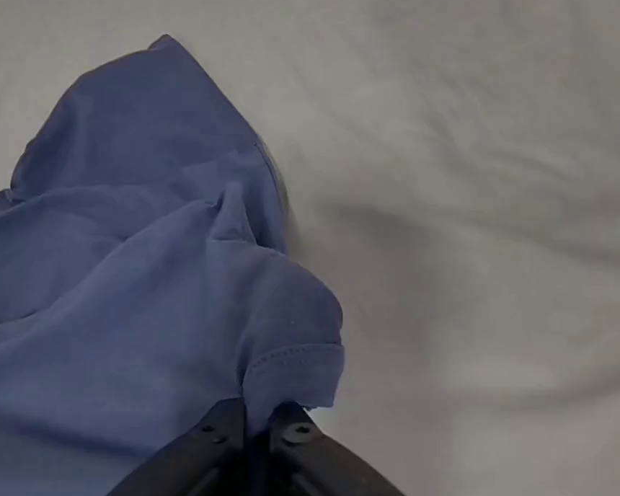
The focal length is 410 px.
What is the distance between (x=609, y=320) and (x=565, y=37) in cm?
28.0

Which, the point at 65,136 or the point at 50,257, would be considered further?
the point at 65,136

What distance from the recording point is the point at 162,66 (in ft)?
1.116

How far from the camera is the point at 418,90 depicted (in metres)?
0.317

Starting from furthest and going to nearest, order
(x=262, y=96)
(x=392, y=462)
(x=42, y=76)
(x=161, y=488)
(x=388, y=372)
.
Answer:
(x=42, y=76)
(x=262, y=96)
(x=388, y=372)
(x=392, y=462)
(x=161, y=488)

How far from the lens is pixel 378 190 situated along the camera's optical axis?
282 millimetres

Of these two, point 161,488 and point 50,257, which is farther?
point 50,257

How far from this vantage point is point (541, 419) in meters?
0.207

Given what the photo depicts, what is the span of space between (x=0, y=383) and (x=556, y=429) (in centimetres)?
35.7

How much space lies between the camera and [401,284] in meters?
0.253

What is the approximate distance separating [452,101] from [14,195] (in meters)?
0.379

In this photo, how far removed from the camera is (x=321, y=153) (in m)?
0.299

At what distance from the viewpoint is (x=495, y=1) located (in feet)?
1.180

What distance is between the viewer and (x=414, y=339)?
0.238 m

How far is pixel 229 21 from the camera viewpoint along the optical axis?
38.8 centimetres

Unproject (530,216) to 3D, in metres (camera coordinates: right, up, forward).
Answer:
(0.156, 0.020, 0.262)

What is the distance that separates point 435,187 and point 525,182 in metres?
0.070

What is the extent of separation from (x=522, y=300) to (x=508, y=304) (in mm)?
10

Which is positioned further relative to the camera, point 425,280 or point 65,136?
point 65,136

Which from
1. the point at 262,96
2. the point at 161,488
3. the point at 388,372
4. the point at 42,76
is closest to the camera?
the point at 161,488

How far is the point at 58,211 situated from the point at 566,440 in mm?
383

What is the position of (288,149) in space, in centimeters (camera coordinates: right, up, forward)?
(-1.5, 7.4, 30.2)

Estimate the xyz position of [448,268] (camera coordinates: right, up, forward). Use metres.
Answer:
(0.089, -0.014, 0.254)
